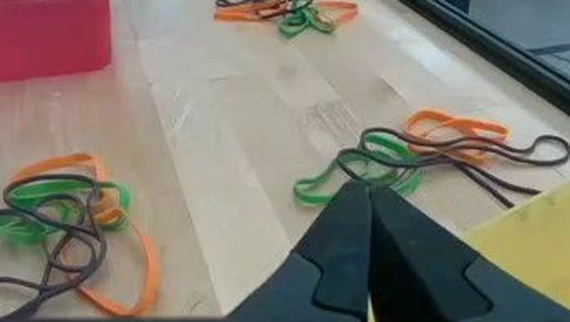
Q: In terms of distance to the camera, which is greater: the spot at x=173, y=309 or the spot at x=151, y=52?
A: The spot at x=151, y=52
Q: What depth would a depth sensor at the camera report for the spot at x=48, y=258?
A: Roughly 286 mm
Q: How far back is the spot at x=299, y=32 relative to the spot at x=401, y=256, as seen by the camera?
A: Roughly 458 mm
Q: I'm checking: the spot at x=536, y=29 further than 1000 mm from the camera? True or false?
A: True
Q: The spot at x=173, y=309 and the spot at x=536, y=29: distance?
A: Roughly 3012 mm
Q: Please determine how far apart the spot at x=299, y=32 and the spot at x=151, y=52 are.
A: Roughly 145 mm
